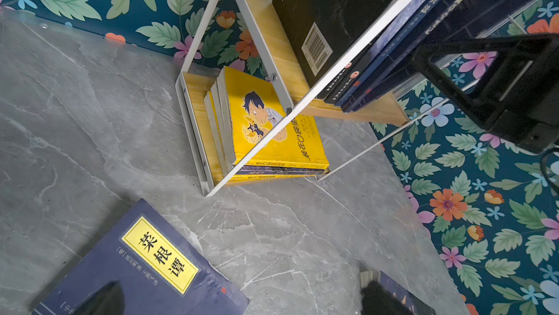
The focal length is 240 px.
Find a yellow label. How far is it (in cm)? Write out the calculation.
Location: (143, 238)
Endpoints: (132, 227), (190, 283)
Apparent size = √((190 − 132)² + (283 − 227)²) = 81 px
True size ≈ 9.1 cm
Depth = focal length × true size ÷ apparent size = 240 × 9.1 ÷ 81 = 27.0 cm
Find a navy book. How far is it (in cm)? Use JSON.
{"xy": [184, 304], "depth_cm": 27.8}
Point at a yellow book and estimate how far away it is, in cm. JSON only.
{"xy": [247, 97], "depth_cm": 39.0}
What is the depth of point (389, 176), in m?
0.762
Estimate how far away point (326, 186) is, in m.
0.552
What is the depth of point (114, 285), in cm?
9.1
